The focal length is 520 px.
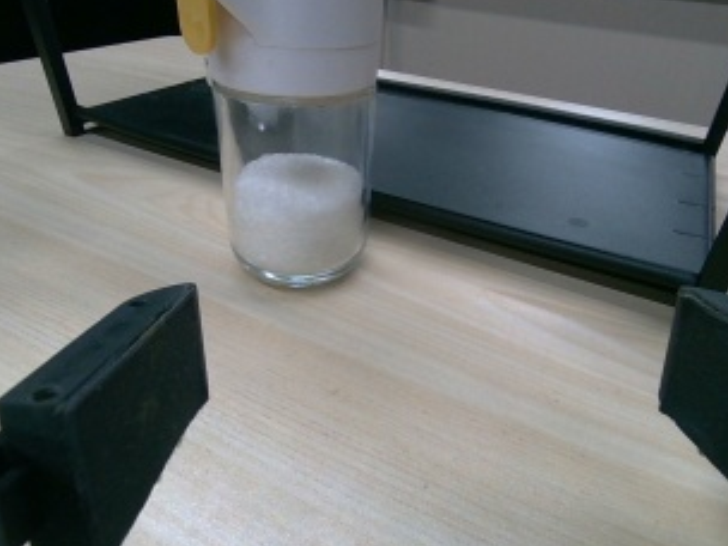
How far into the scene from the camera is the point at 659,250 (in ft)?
0.771

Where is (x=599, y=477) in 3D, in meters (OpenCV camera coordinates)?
(0.069, 0.060, 0.149)

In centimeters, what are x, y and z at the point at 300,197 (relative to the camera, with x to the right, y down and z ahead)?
(-2.3, -2.8, 19.2)

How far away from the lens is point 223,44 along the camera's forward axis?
0.534 ft

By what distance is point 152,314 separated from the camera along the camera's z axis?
0.077 m

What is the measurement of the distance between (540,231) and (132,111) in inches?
11.36

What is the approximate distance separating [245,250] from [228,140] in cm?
4.5

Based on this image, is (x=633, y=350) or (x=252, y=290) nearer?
(x=633, y=350)

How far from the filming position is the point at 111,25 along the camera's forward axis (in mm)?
973

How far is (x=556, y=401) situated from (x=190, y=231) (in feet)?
0.602

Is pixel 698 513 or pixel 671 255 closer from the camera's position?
pixel 698 513

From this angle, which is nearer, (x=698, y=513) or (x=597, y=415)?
(x=698, y=513)

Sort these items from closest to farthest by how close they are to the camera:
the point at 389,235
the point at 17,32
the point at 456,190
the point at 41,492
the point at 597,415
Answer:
the point at 41,492
the point at 597,415
the point at 389,235
the point at 456,190
the point at 17,32

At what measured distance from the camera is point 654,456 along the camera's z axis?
15.5cm

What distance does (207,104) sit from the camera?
391 mm

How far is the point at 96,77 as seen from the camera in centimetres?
48.0

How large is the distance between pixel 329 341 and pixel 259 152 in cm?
7.2

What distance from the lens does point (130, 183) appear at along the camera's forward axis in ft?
0.986

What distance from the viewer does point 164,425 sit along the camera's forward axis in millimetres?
77

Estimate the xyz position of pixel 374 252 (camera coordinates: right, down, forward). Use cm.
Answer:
(0.5, -1.0, 24.7)

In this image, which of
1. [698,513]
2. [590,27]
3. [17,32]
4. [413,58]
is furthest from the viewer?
[413,58]

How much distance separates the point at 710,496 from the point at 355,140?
0.521 ft

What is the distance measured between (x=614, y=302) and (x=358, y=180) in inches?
4.79
